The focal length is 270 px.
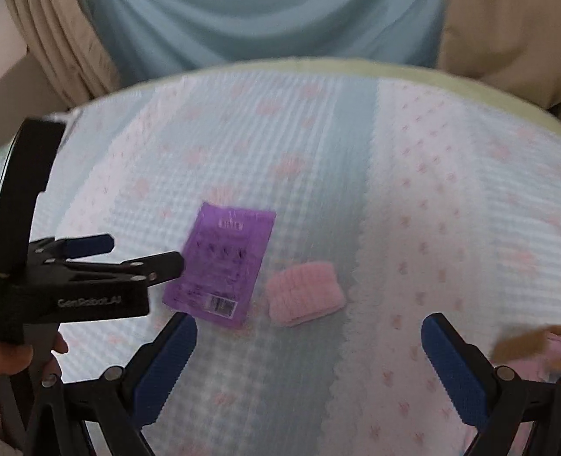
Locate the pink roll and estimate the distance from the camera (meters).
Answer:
[304, 292], 0.244 meters

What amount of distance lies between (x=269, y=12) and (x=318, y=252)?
0.759 metres

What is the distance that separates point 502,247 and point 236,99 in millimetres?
498

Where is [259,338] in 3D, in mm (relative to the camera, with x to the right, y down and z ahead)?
(-23, 113, 256)

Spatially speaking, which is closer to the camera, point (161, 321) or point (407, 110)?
point (161, 321)

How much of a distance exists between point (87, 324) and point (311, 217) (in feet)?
1.186

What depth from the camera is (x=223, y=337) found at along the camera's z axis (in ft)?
0.866

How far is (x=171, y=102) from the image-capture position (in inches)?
20.53

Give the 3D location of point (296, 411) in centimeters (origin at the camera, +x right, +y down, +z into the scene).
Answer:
(1.2, 17.4, 21.0)

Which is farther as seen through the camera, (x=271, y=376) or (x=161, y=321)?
(x=161, y=321)

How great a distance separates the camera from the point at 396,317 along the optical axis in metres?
0.235

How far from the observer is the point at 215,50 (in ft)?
2.477

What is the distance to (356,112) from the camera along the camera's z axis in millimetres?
390

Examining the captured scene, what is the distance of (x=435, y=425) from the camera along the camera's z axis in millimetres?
169

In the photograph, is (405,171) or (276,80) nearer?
(405,171)

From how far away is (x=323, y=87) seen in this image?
0.441m

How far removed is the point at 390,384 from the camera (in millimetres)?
204

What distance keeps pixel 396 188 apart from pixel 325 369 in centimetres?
22.5
